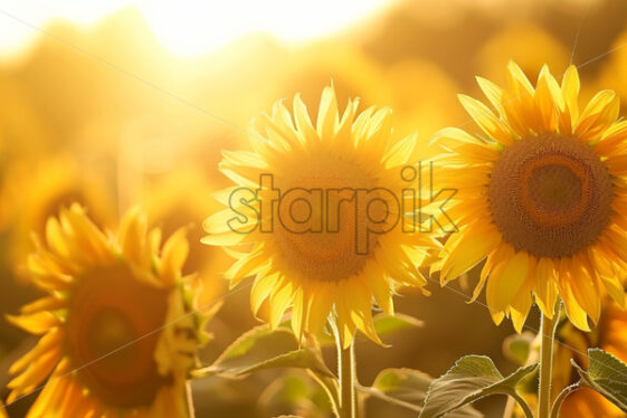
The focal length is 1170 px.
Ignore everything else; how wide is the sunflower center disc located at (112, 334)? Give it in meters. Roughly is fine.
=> Approximately 0.08 meters
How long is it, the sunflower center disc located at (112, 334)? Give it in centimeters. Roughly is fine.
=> Approximately 11 centimeters
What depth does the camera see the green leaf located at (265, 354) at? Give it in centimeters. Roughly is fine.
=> Approximately 85 centimeters
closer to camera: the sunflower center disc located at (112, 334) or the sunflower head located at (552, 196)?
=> The sunflower head
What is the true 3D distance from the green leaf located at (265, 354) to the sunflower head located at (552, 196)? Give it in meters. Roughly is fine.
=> Approximately 0.24 meters
